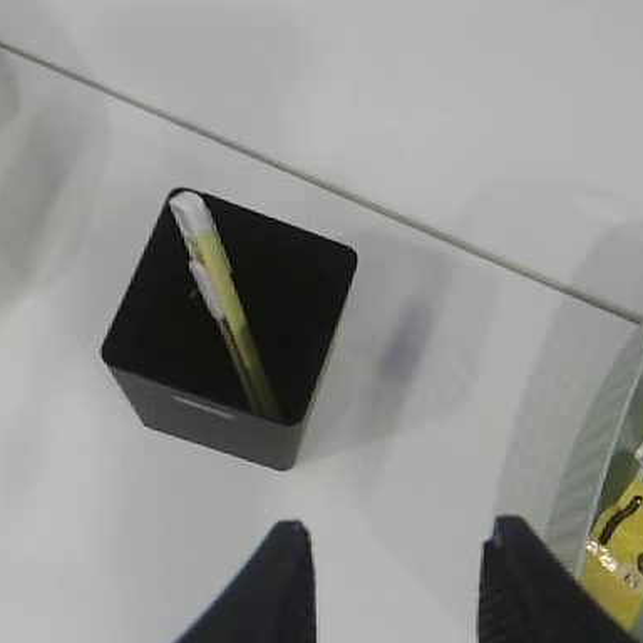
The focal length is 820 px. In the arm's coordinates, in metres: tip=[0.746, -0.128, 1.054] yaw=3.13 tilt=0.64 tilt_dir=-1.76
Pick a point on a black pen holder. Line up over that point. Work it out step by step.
Black pen holder: pixel (166, 355)
Where the gripper would land: (309, 539)
Error right in the picture: about -0.060 m
Error up in the picture: about 0.071 m
Picture right, in the arm's axes = (cos(yaw), sin(yaw)) = (cos(3.13), sin(3.13)) = (-1.000, 0.012)
Picture up, in the arm's axes = (-sin(yaw), cos(yaw)) = (-0.012, -1.000)
Move = error right * picture right + error up * picture up = -0.060 * (-1.000, 0.012) + 0.071 * (-0.012, -1.000) = (0.059, -0.072) m
Target = tip + move = (0.746, -0.128) + (0.059, -0.072) = (0.805, -0.200) m
Length of the move = sqrt(0.059^2 + (-0.072)^2) = 0.093 m
Already lined up (within 0.02 m)? 0.093 >= 0.02, so no
